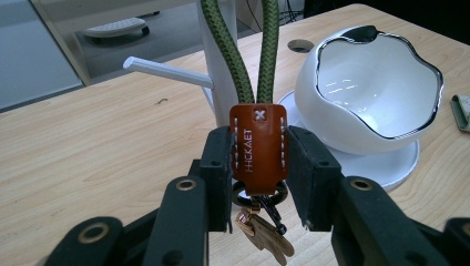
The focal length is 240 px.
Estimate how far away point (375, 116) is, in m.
0.286
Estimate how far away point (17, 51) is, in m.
1.091
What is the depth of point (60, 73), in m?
1.235
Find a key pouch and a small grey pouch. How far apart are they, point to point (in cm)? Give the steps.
Key pouch: pixel (258, 119), depth ~ 9.7 cm
Small grey pouch: pixel (463, 113), depth ~ 29.5 cm
Difference across the image ~ 27.3 cm
Depth difference = 29.5 - 9.7 = 19.8 cm
Distance = sqrt(difference across the image**2 + depth difference**2) = sqrt(27.3**2 + 19.8**2) = 33.7 cm
